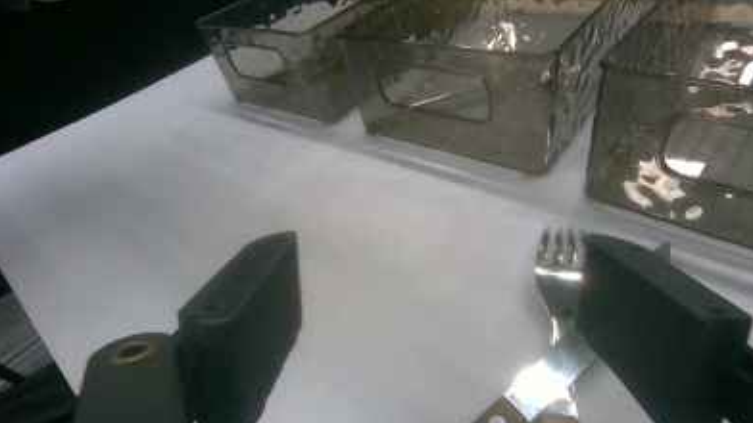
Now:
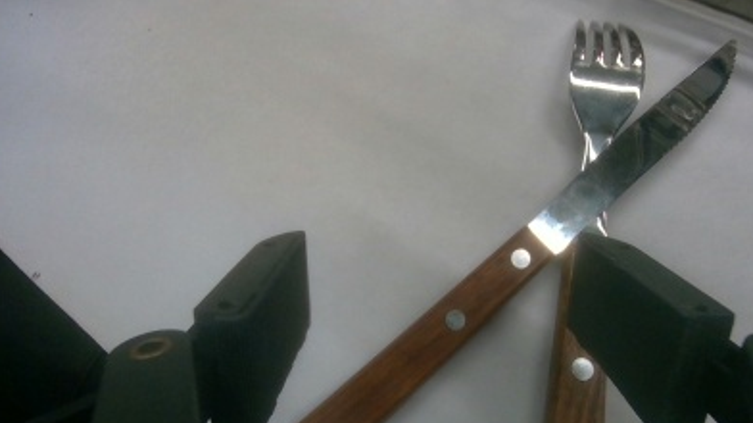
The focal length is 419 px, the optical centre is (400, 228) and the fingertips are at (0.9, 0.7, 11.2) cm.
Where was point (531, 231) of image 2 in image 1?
[507, 399]
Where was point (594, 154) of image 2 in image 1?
[560, 335]
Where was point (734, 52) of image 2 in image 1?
[669, 249]
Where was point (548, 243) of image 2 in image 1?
[522, 410]
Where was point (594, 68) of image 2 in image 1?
[555, 264]
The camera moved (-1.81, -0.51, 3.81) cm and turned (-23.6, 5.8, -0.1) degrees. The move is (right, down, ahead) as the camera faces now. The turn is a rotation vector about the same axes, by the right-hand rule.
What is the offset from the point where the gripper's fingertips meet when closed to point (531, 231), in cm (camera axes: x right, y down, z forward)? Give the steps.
Same point in image 1: (507, 399)
Lens distortion: small
Corrected for the turn = (507, 399) rotated by (23.6, -5.8, 0.1) degrees = (456, 216)
Shift in x = 456 − 531 = -75 px
Pixels from centre = 456 − 400 = 56 px
Depth = (focal length × move right − pixels from centre × move ahead) / shift = (419 × (-1.81) − 56 × 3.81) / (-75) = (-758.39 − 213.36) / (-75) = -971.75 / (-75) = 13.0 cm
Right of the camera = (x − centre x) × depth / focal length = (531 − 400) × 13.0 / 419 = 4.1 cm
Down from the camera = (y − centre y) × depth / focal length = (231 − 228) × 13.0 / 419 = 0.1 cm
From the fingertips = (right, down, depth) − fingertips = (4.1, 0.1, 13.0) − (0.9, 0.7, 11.2) = (3.2, -0.6, 1.8) cm
Is that point where the fingertips would close? no
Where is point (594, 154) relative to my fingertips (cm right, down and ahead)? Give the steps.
Same point in image 1: (560, 335)
Lens distortion: small
Corrected for the turn = (560, 335) rotated by (23.6, -5.8, 0.1) degrees = (510, 159)
Shift in x = 510 − 594 = -84 px
Pixels from centre = 510 − 400 = 110 px
Depth = (focal length × move right − pixels from centre × move ahead) / shift = (419 × (-1.81) − 110 × 3.81) / (-84) = (-758.39 − 419.1) / (-84) = -1177.49 / (-84) = 14.0 cm
Right of the camera = (x − centre x) × depth / focal length = (594 − 400) × 14.0 / 419 = 6.5 cm
Down from the camera = (y − centre y) × depth / focal length = (154 − 228) × 14.0 / 419 = -2.5 cm
From the fingertips = (right, down, depth) − fingertips = (6.5, -2.5, 14.0) − (0.9, 0.7, 11.2) = (5.6, -3.2, 2.8) cm
Is that point where the fingertips would close? no
